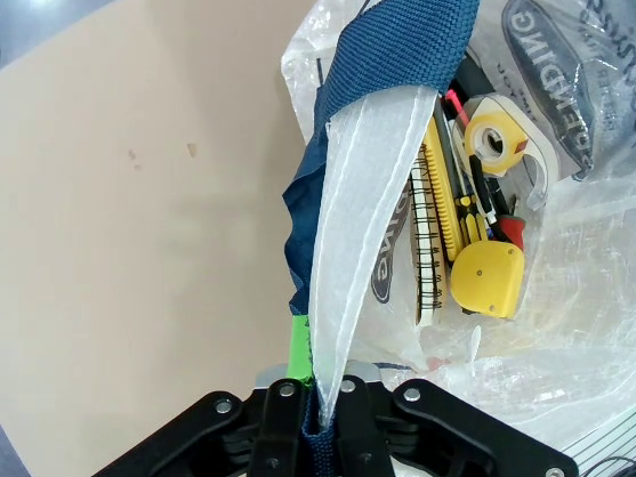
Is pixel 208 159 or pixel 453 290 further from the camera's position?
pixel 208 159

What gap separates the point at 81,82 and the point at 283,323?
1.021ft

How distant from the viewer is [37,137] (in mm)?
348

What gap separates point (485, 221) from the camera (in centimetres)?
31.8

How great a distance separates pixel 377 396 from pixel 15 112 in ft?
1.486

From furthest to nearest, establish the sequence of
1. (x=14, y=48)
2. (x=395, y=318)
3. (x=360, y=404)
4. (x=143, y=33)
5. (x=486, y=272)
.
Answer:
(x=14, y=48)
(x=143, y=33)
(x=486, y=272)
(x=395, y=318)
(x=360, y=404)

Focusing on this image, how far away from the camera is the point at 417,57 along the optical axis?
10.0cm

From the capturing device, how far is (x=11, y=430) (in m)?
0.361

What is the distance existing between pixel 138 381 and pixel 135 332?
0.051 meters

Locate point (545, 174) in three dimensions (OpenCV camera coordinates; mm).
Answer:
(165, -47, 268)

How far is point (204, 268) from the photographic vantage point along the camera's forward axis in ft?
1.187

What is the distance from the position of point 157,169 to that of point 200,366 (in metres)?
0.187

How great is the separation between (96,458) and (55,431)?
0.057m

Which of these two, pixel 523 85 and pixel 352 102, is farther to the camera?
pixel 523 85

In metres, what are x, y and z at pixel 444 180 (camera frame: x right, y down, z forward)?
(0.102, -0.047, 0.322)

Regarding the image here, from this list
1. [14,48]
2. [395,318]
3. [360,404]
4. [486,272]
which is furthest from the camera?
[14,48]

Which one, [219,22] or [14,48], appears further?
[14,48]

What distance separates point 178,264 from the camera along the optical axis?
1.183 ft

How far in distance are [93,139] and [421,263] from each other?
0.321m

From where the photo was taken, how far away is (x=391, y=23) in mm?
104

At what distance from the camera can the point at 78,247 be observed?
0.356m

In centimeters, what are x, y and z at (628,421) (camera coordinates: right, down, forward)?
(56.4, 33.8, 54.7)

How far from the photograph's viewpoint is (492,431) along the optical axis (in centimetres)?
8.4
